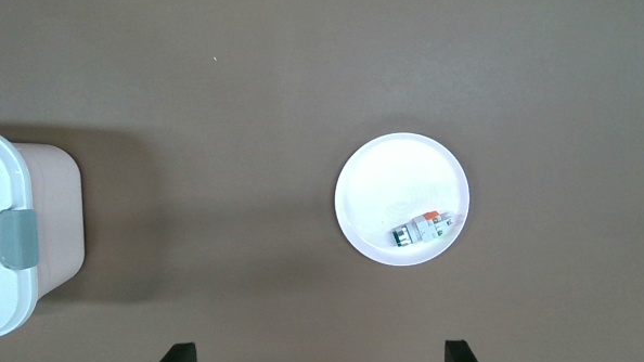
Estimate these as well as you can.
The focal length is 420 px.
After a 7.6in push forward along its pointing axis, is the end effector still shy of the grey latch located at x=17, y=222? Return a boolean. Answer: true
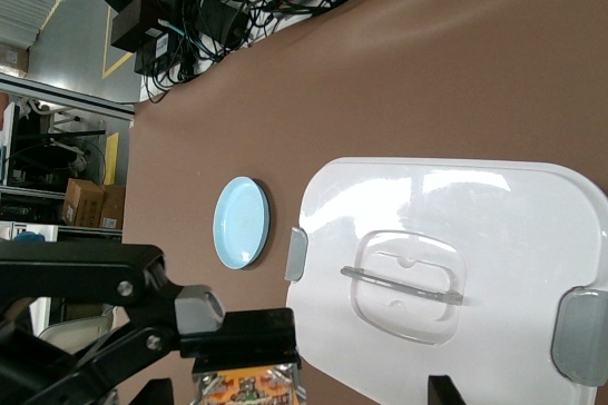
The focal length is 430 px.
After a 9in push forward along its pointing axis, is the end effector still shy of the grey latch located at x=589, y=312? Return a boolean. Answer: false
